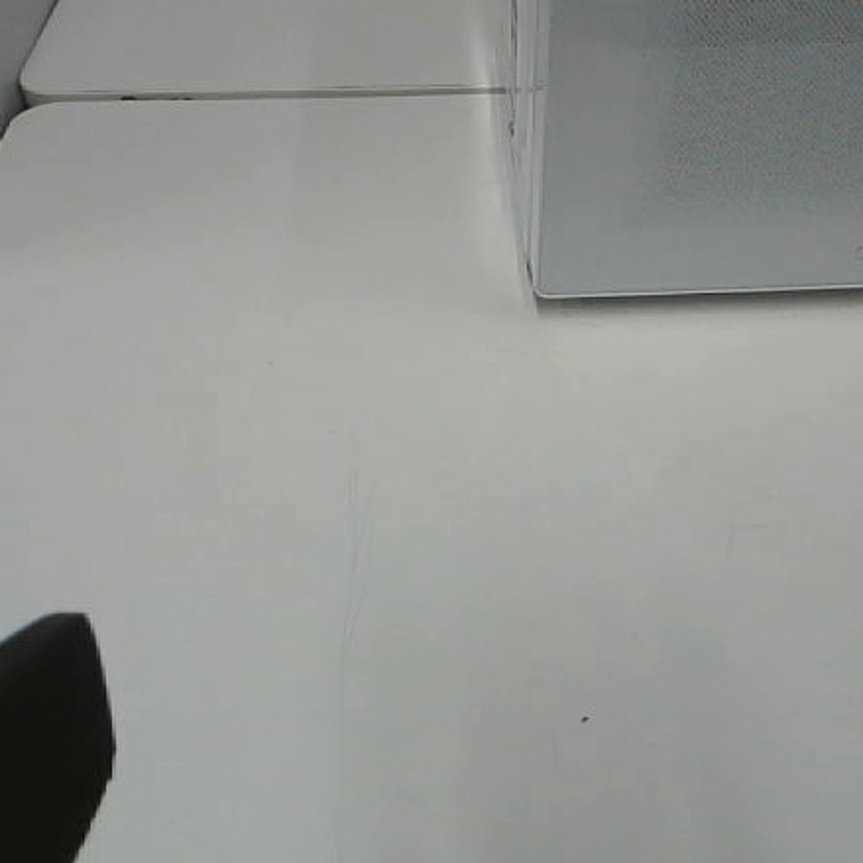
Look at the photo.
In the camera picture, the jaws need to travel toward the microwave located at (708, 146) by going up.
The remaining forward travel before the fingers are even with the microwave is 377 millimetres.
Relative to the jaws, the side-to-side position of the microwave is 106 millimetres to the right.
